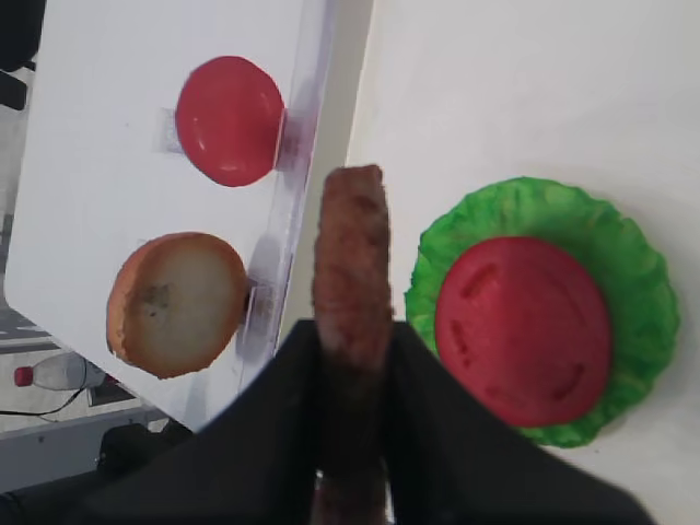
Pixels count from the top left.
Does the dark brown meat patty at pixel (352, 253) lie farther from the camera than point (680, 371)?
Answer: no
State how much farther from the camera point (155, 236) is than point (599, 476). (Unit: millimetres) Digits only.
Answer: 203
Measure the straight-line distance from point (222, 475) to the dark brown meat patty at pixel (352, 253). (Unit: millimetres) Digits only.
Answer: 45
